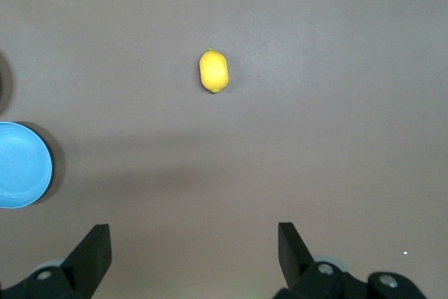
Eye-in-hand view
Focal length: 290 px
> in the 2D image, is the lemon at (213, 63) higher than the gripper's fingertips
Yes.
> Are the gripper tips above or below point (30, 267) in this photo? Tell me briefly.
In the photo, the gripper tips are above point (30, 267).
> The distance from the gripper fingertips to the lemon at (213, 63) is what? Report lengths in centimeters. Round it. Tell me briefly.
44 centimeters, roughly.
